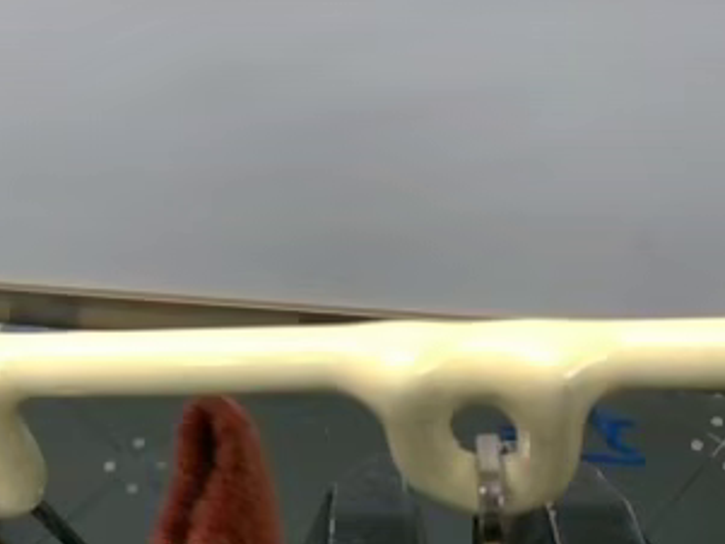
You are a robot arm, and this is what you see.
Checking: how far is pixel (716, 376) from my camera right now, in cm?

The depth of pixel (716, 376) is 6.9cm.

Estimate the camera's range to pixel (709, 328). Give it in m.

The camera sees pixel (709, 328) at a depth of 0.071m.

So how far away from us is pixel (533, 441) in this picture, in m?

From where the picture was taken, pixel (533, 441) is about 0.072m away.

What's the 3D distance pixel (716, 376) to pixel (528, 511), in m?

The vector from pixel (716, 376) to pixel (528, 511) has a length of 0.019m.

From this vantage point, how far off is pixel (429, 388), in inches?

The camera is separated from pixel (429, 388) by 2.8in.

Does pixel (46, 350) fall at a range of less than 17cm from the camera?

Yes

